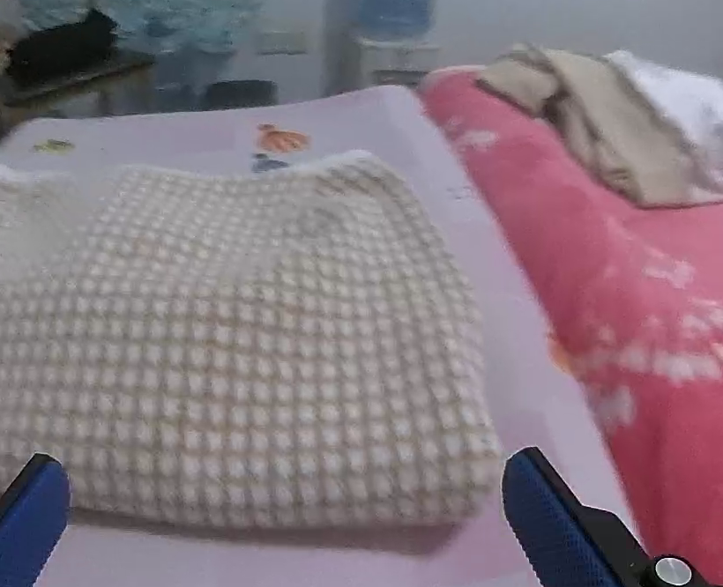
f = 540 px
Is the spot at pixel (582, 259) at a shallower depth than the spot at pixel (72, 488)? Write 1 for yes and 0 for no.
0

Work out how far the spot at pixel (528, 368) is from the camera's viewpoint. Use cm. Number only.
33.5

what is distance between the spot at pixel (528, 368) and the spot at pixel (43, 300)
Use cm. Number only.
29.6

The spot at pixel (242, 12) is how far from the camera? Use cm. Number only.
162.8

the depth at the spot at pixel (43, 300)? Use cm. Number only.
26.5

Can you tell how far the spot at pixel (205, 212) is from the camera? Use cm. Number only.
37.1

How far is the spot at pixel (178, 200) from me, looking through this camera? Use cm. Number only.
37.4

